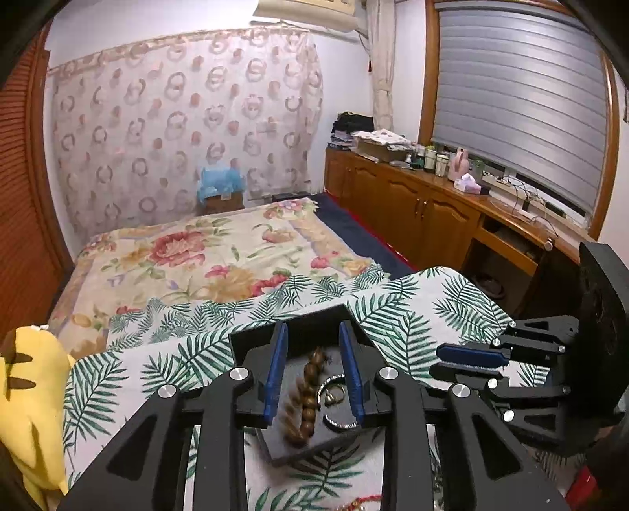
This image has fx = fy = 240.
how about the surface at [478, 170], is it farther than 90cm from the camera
Yes.
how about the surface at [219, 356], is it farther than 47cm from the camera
No.
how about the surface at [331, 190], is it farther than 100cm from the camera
Yes.
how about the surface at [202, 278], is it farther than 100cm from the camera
No.
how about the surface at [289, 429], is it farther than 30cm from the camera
No.
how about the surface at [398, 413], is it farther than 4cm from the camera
Yes.
